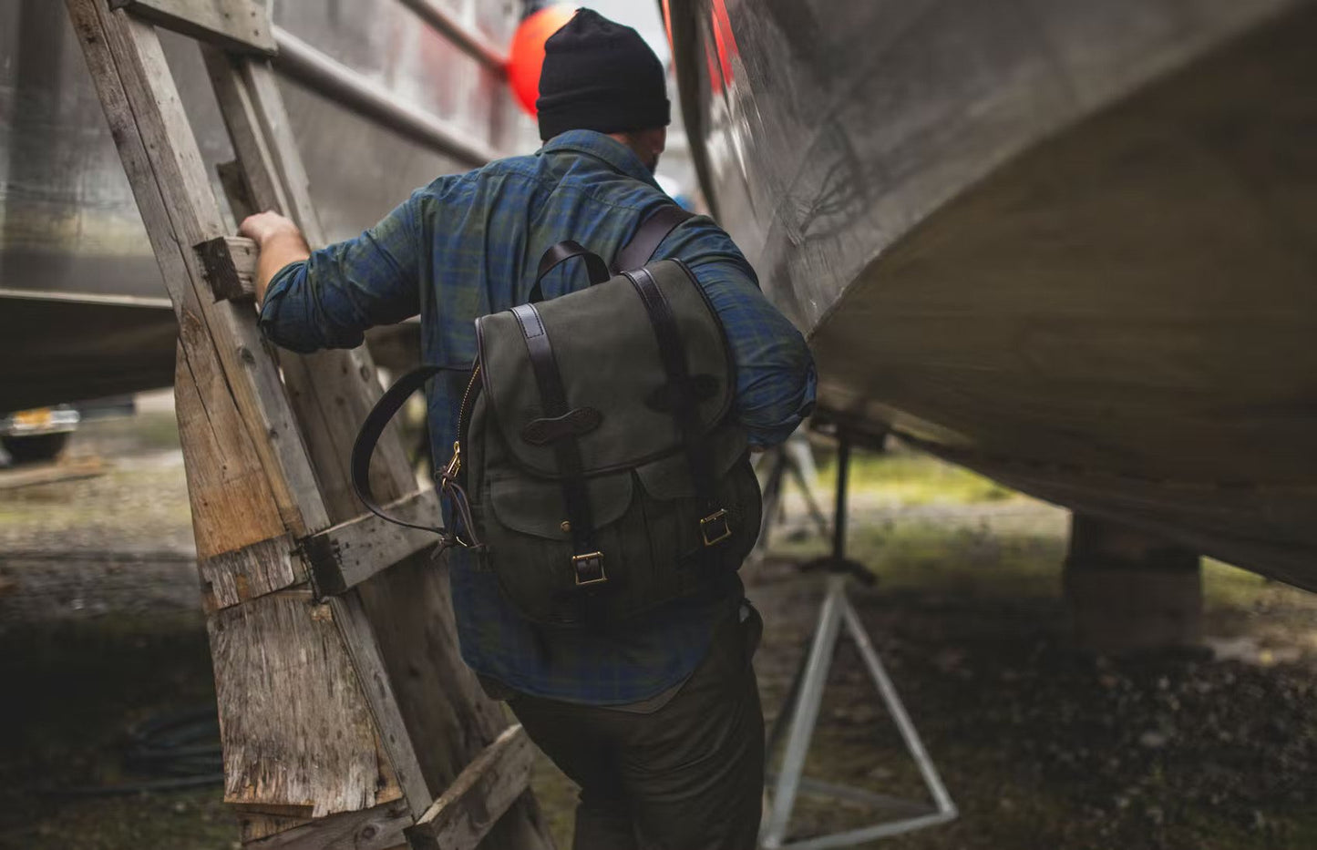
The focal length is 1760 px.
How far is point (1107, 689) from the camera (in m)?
4.116
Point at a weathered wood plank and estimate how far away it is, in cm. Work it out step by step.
Location: (316, 376)
Edges: (248, 61), (416, 814)
Size in pixels = sqrt((416 - 248)^2 + (814 - 61)^2) = 772 px
Physical size ≈ 114.9 cm
Distance from the camera = focal length * physical size / size in pixels = 1760 * 114.9 / 772 = 261.9 cm
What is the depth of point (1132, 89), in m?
1.527
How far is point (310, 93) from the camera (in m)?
3.538
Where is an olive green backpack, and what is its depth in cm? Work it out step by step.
Location: (597, 444)
Edges: (557, 625), (660, 210)
Size in pixels = sqrt((660 - 557)^2 + (625 - 210)^2) = 428 px
Physical size ≈ 49.9 cm
Distance from the camera = focal length * physical size / size in pixels = 1760 * 49.9 / 428 = 205.2 cm
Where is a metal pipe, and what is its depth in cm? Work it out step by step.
Location: (373, 100)
Edges: (275, 40), (497, 158)
Size in pixels = sqrt((497 - 275)^2 + (158 - 40)^2) = 251 px
Physical size ≈ 54.6 cm
Distance from the camera = focal length * physical size / size in pixels = 1760 * 54.6 / 251 = 382.9 cm
